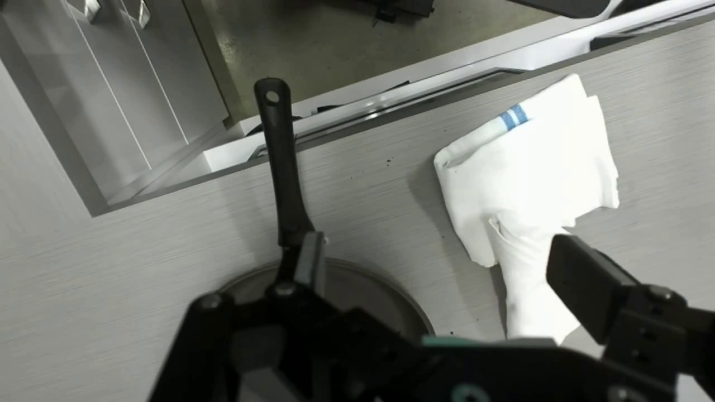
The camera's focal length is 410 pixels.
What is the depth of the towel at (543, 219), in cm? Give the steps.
Physical span ≈ 18.3 cm
Endpoints: (470, 256), (616, 183)
Span in pixels = √((616 - 470)² + (256 - 183)²) = 163 px
Depth = focal length · physical span / span in pixels = 410 · 18.3 / 163 = 46.0 cm
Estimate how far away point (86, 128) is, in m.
0.553
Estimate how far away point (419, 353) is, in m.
0.085
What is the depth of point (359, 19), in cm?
131.4
